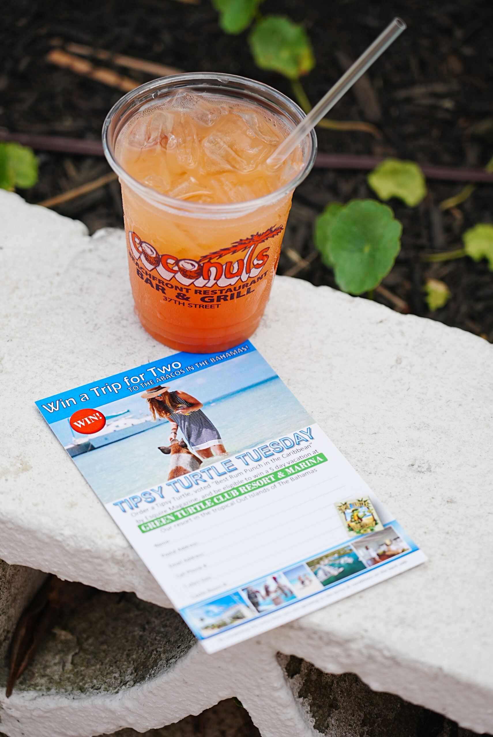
In this image, the depth of the clear plastic cup is roughly 41.5cm.
